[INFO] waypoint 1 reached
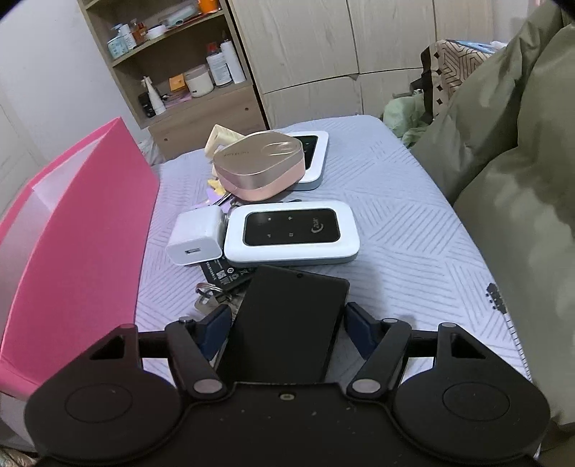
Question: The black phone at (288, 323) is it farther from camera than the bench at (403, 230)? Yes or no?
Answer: no

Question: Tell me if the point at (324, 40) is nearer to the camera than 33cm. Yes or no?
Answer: no

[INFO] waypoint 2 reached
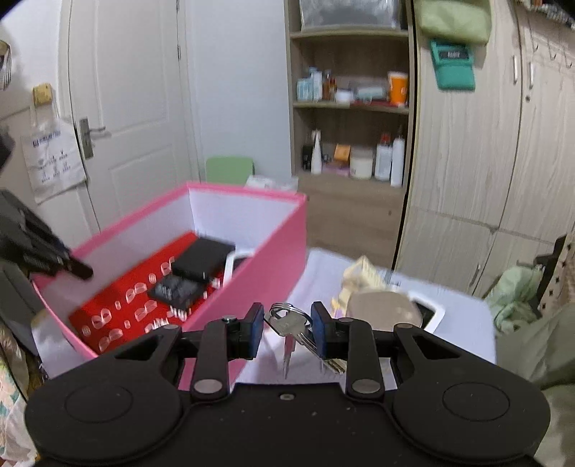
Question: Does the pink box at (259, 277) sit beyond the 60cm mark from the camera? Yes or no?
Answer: no

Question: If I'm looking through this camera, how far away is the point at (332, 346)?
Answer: approximately 9.1cm

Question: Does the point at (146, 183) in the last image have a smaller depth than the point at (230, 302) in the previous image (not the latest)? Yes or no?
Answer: no

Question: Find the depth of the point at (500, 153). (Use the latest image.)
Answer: approximately 64.9cm

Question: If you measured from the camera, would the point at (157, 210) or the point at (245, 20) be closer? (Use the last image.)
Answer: the point at (157, 210)

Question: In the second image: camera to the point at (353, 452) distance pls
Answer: approximately 3.8cm

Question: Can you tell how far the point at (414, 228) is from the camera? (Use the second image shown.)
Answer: approximately 94.8cm

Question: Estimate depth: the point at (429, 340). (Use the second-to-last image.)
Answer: approximately 8.1cm

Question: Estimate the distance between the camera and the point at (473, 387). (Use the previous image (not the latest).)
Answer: approximately 4.8cm

